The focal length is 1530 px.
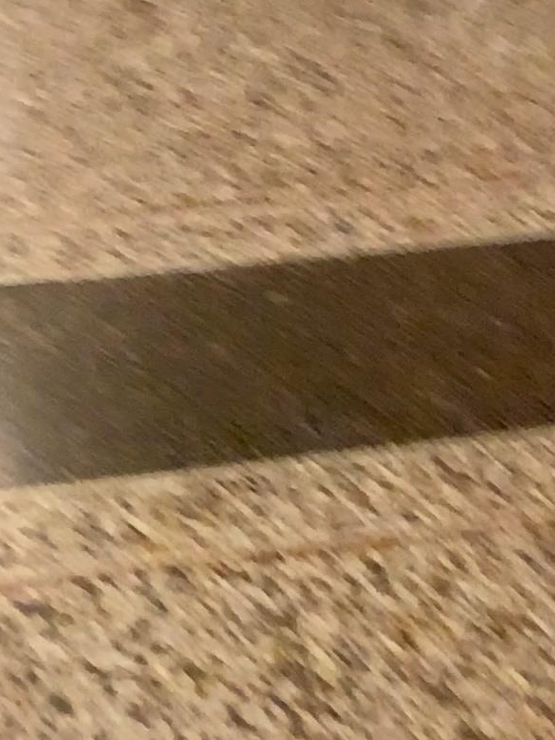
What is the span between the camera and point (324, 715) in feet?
5.49

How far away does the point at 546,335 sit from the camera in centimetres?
243

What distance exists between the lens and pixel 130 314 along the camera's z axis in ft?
7.79

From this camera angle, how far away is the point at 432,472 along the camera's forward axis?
2096 mm

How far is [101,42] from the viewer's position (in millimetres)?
3354

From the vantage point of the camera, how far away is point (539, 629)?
183cm

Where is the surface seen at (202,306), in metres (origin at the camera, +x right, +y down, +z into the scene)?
(-0.12, -0.10, 2.41)

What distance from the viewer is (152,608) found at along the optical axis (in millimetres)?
1802

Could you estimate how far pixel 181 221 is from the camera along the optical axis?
8.72ft

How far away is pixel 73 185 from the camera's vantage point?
274 cm

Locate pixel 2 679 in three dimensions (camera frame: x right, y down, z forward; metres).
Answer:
(-0.31, 0.35, 1.67)
